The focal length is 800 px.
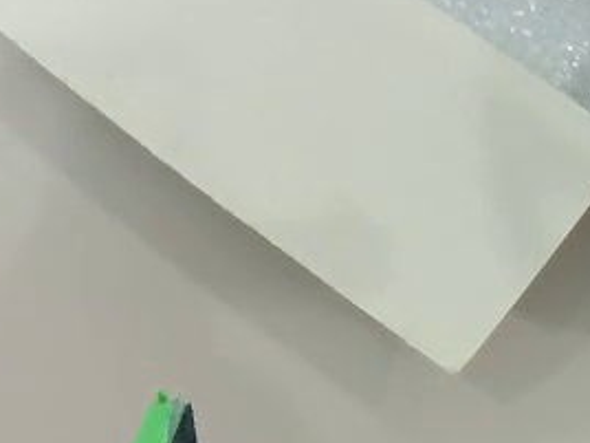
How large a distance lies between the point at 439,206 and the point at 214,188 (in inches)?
4.17

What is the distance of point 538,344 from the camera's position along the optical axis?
1.287ft

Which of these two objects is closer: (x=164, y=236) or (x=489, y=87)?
(x=489, y=87)

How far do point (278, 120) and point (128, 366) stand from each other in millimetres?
158

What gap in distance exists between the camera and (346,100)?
0.337 metres

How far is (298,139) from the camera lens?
13.79 inches

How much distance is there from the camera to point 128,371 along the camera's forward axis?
41.2 cm

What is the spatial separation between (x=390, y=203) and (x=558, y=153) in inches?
2.96

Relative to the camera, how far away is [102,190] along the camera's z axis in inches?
16.82

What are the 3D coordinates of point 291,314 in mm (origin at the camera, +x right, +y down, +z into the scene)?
(-2, 47, 408)

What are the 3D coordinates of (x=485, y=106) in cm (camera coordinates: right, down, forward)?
(7.7, -4.7, 31.6)

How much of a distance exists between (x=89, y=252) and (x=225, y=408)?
0.363ft

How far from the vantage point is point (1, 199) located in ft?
1.421

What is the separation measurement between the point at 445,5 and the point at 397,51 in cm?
10.2

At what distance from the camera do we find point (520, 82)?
12.14 inches

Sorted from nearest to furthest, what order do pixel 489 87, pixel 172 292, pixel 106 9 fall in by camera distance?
pixel 489 87 < pixel 106 9 < pixel 172 292

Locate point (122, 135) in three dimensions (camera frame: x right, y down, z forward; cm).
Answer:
(-9.5, -4.6, 43.1)

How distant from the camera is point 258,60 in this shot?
348 mm

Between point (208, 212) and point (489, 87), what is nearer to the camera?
point (489, 87)

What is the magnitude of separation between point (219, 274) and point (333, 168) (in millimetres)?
101

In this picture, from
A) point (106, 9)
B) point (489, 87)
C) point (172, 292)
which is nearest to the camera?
point (489, 87)

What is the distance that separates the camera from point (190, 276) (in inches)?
16.37
